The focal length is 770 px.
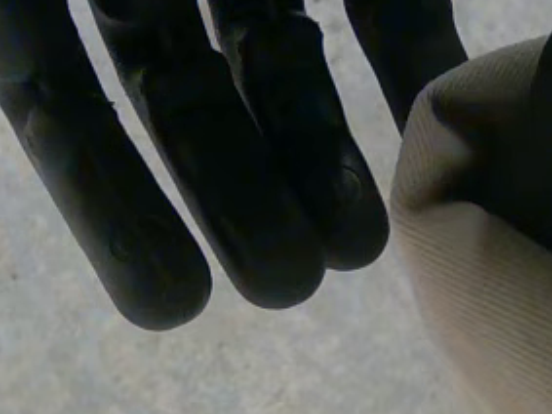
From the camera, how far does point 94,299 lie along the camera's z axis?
68.0 cm

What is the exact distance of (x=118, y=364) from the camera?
67.8 cm

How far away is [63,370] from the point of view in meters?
0.67

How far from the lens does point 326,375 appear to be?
695mm

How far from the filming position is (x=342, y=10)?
2.349 feet

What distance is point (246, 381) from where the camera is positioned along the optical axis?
0.69 meters

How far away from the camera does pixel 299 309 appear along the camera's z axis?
0.70 m

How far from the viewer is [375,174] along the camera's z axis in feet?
2.34

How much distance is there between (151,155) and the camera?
27.27 inches
